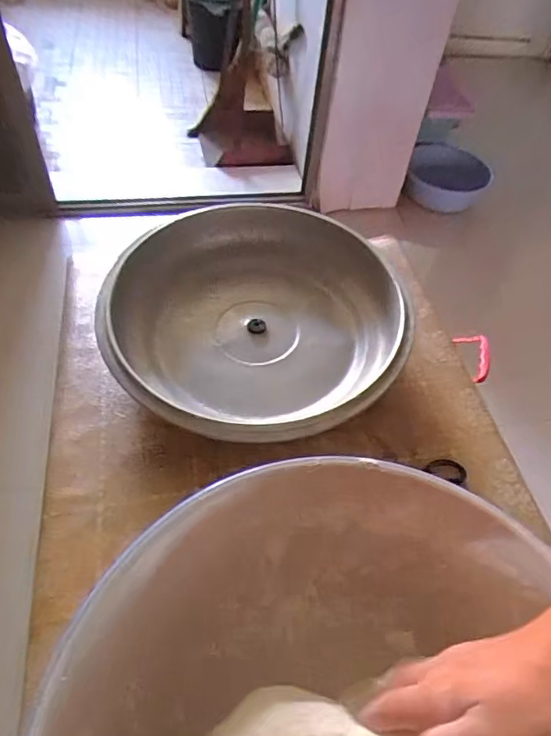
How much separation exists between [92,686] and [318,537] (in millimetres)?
201

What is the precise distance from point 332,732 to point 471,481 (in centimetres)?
31.4

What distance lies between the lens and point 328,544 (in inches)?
17.30

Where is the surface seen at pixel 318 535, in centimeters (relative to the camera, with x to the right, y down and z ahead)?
(3.7, 14.6, 43.5)

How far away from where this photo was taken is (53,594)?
45.3cm

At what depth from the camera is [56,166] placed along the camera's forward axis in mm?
1729

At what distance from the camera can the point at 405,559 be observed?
0.437m

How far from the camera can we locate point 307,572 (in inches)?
17.48

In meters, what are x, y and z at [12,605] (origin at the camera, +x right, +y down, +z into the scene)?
(-0.545, 0.492, 1.035)

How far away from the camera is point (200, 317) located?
2.180ft

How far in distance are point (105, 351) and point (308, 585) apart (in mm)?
312

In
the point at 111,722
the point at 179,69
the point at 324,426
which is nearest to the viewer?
the point at 111,722

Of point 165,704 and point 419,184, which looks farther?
point 419,184

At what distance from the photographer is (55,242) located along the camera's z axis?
1491mm

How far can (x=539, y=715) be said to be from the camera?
0.836 ft

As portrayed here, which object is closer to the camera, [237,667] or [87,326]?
[237,667]

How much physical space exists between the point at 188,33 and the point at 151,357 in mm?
2161

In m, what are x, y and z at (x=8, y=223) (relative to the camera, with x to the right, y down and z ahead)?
(-0.760, -0.411, 1.417)

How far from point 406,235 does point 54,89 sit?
148.9cm

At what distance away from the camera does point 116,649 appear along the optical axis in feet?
1.129

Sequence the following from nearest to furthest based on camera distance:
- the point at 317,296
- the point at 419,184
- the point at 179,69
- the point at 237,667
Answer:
the point at 237,667 → the point at 317,296 → the point at 419,184 → the point at 179,69

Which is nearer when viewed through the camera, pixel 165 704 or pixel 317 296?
pixel 165 704

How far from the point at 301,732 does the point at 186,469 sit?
279 mm
